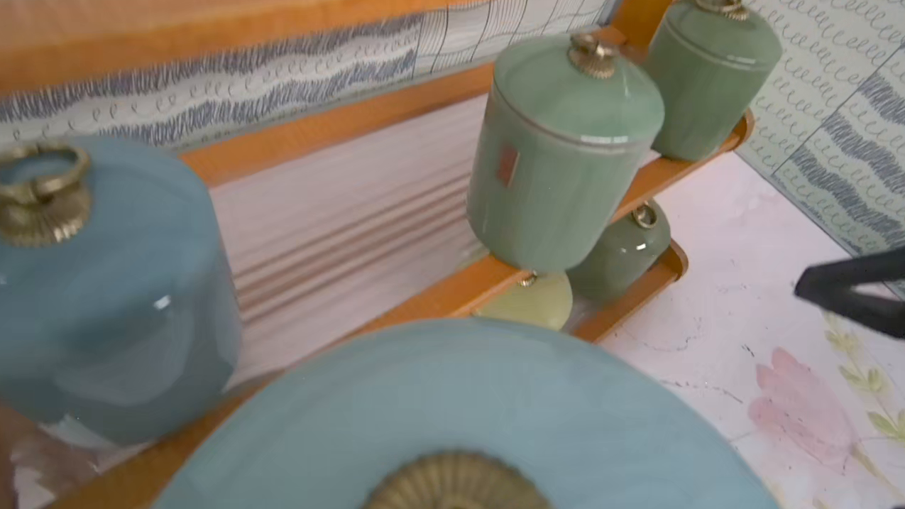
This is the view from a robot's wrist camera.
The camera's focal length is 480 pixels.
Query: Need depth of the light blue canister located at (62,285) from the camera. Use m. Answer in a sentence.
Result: From the viewpoint of this photo, the light blue canister located at (62,285) is 0.120 m away.
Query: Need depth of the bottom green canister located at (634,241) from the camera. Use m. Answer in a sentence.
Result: From the viewpoint of this photo, the bottom green canister located at (634,241) is 0.376 m away.
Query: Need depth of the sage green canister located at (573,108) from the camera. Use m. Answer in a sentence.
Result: From the viewpoint of this photo, the sage green canister located at (573,108) is 0.197 m away.
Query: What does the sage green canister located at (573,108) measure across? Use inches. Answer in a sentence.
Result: Side to side, the width of the sage green canister located at (573,108) is about 2.8 in.
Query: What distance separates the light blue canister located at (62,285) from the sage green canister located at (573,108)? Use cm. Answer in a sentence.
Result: From the light blue canister located at (62,285) to the sage green canister located at (573,108) it is 17.7 cm.
